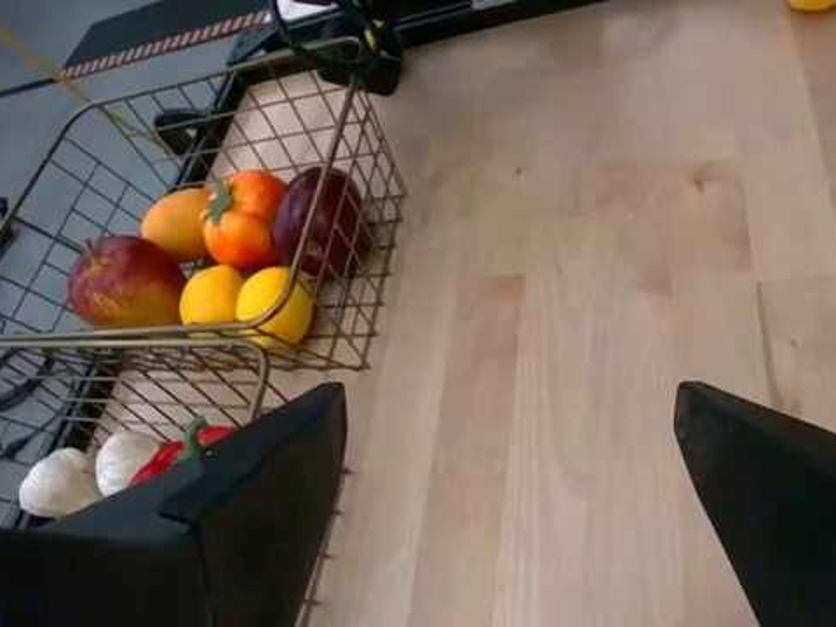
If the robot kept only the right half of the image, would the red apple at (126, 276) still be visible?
no
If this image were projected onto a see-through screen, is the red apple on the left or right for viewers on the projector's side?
left
